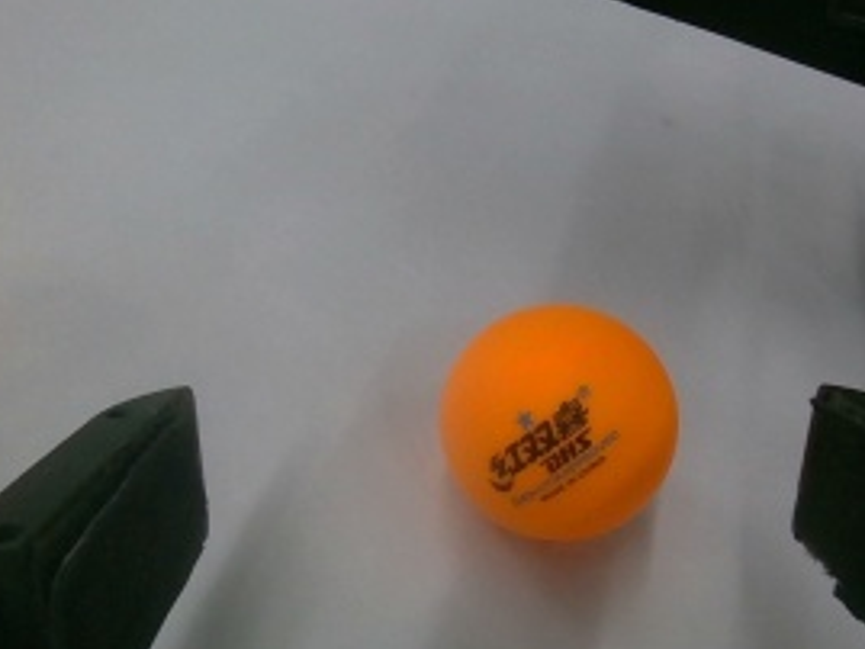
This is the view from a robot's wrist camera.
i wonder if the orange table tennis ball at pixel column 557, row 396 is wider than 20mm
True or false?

true

